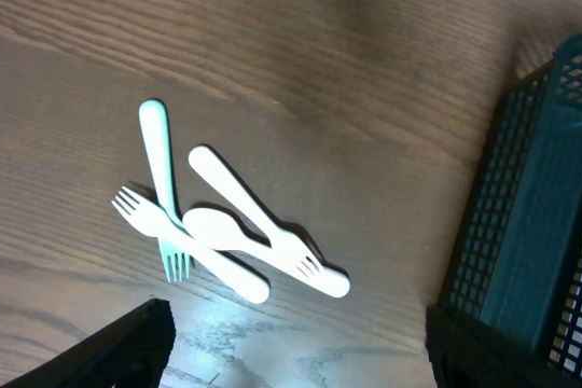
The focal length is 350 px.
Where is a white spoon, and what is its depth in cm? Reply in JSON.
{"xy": [212, 227], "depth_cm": 30.8}
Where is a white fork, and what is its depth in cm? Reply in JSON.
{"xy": [143, 215], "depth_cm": 29.9}
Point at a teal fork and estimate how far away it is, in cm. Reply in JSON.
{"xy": [153, 111], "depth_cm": 30.6}
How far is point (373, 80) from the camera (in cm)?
32.3
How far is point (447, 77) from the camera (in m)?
0.33
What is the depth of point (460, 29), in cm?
32.5
